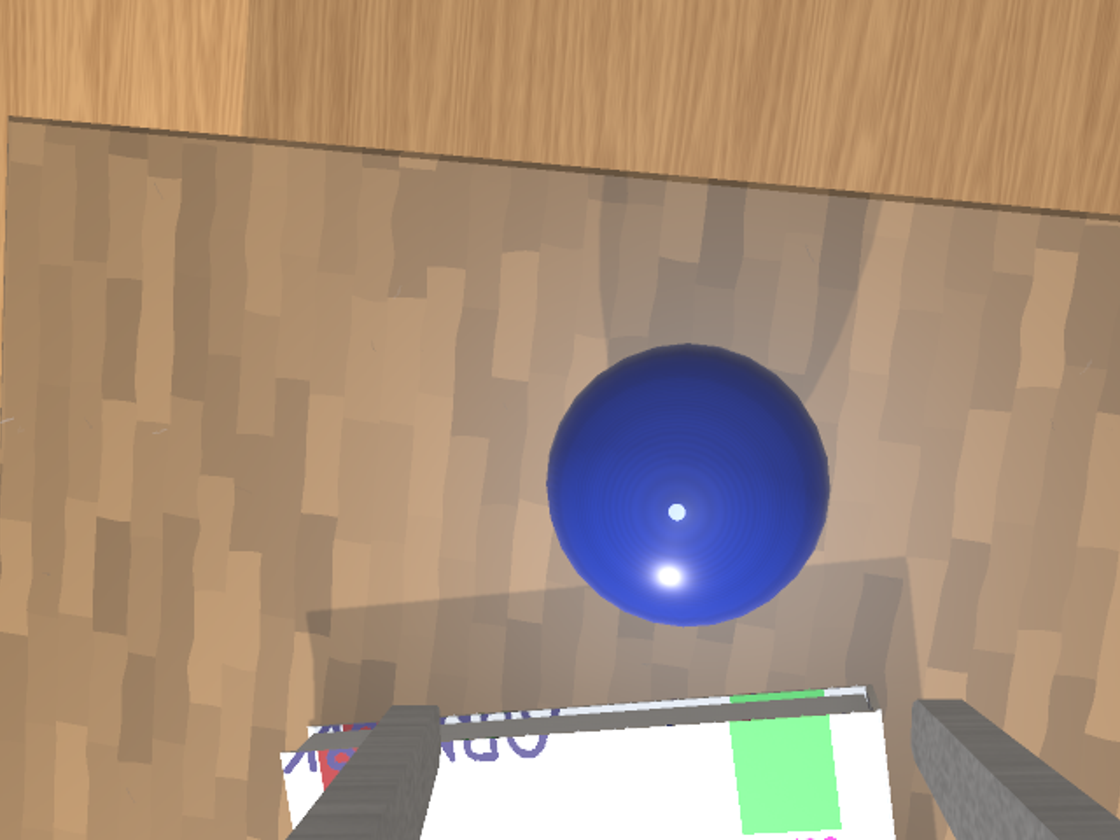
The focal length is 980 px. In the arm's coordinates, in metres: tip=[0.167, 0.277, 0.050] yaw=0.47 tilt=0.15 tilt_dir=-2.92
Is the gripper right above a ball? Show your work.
Ball: at (688, 485)
Going straight down, the gripper lands at: (701, 574)
Offset right in the picture ≈ -0.003 m
Offset up in the picture ≈ 0.019 m
Picture right, in the arm's axes = (cos(yaw), sin(yaw)) = (cos(0.47), sin(0.47)) = (0.892, 0.453)
Picture up, in the arm's axes = (-sin(yaw), cos(yaw)) = (-0.453, 0.892)
Move = offset right × picture right + offset up × picture up = -0.003 × (0.892, 0.453) + 0.019 × (-0.453, 0.892) = (-0.011, 0.016) m
New position = tip + move = (0.167, 0.277) + (-0.011, 0.016) = (0.156, 0.293) m
Distance to move = √((-0.011)² + 0.016²) = 0.019 m
Lined up (within 0.02 m)? 0.019 < 0.02, so yes
